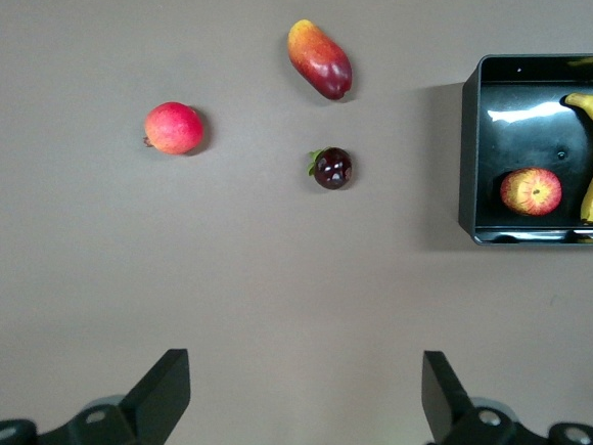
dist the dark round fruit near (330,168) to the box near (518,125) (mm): 293
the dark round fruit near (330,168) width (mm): 60
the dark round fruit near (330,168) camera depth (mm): 568
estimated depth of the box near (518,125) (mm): 594
